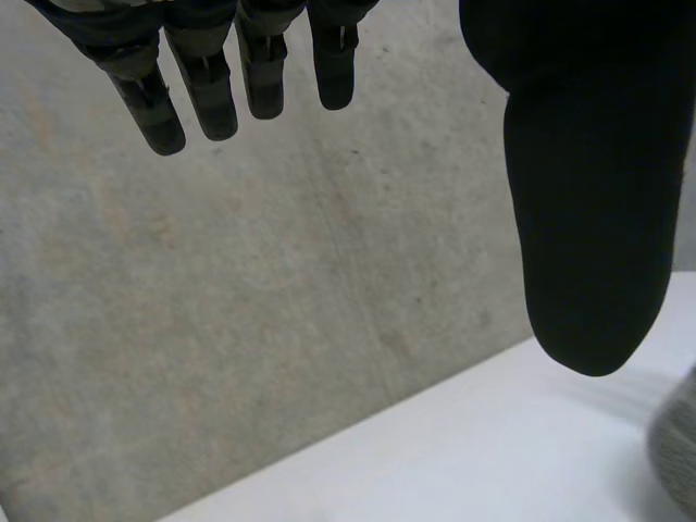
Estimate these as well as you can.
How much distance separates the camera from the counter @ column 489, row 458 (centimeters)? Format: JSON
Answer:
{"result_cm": 54.2}
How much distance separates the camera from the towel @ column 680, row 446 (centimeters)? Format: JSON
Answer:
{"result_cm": 31.2}
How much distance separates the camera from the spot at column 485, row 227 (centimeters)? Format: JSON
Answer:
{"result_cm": 77.0}
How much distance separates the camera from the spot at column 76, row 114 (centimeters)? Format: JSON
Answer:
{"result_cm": 59.0}
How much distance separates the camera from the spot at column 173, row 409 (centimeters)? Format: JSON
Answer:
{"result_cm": 63.3}
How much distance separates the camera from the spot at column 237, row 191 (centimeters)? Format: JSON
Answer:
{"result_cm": 65.2}
